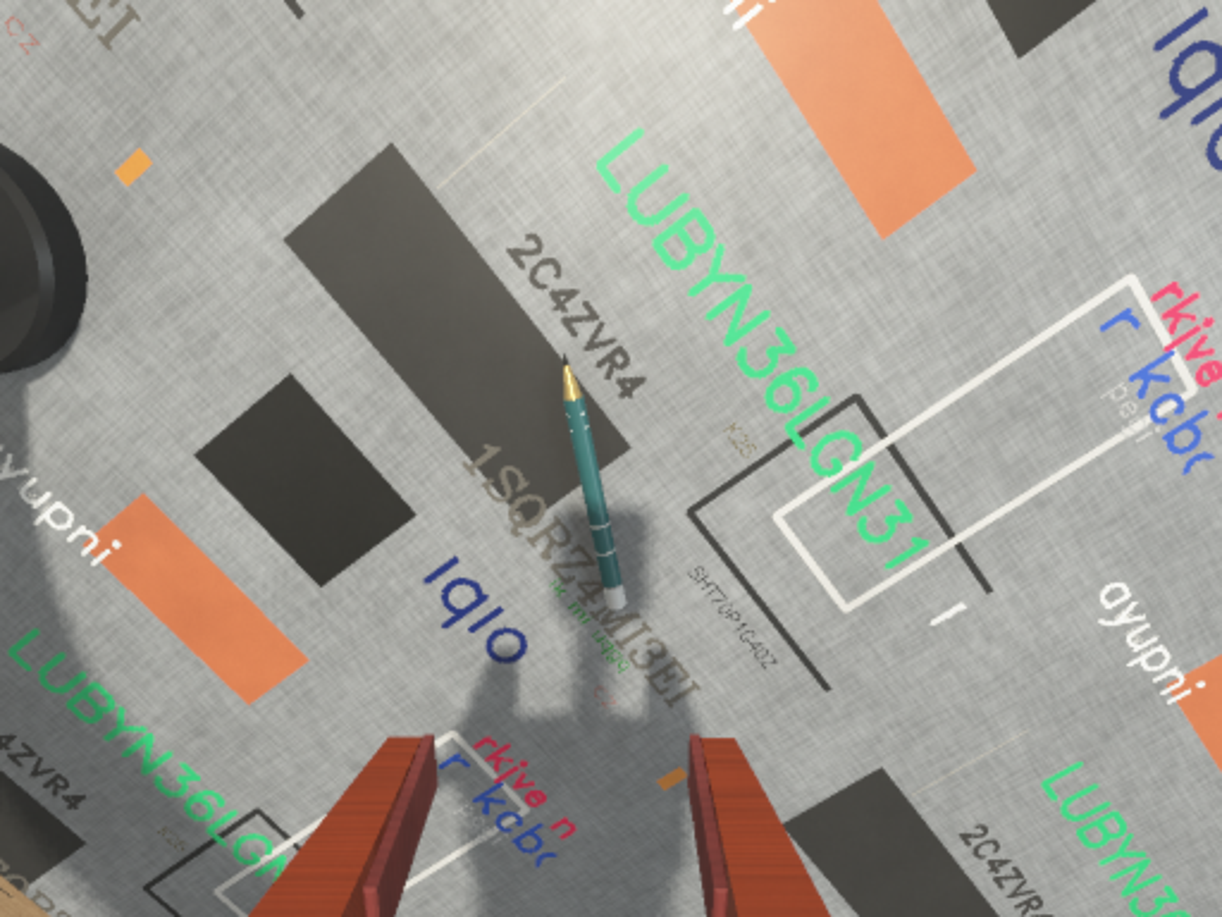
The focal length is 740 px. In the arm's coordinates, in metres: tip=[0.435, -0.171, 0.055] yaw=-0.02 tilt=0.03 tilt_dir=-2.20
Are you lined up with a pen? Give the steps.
Pen: pixel (593, 490)
Spot straight below the gripper: (595, 498)
Gap right in the picture ≈ -0.001 m
Gap up in the picture ≈ 0.003 m
Picture right, in the arm's axes = (cos(yaw), sin(yaw)) = (cos(-0.02), sin(-0.02)) = (1.000, -0.020)
Picture up, in the arm's axes = (-sin(yaw), cos(yaw)) = (0.020, 1.000)
Move = gap right × picture right + gap up × picture up = -0.001 × (1.000, -0.020) + 0.003 × (0.020, 1.000) = (-0.001, 0.003) m
Target = tip + move = (0.435, -0.171) + (-0.001, 0.003) = (0.434, -0.168) m
Length of the move = √((-0.001)² + 0.003²) = 0.003 m
Lined up (within 0.02 m)? 0.003 < 0.02, so yes
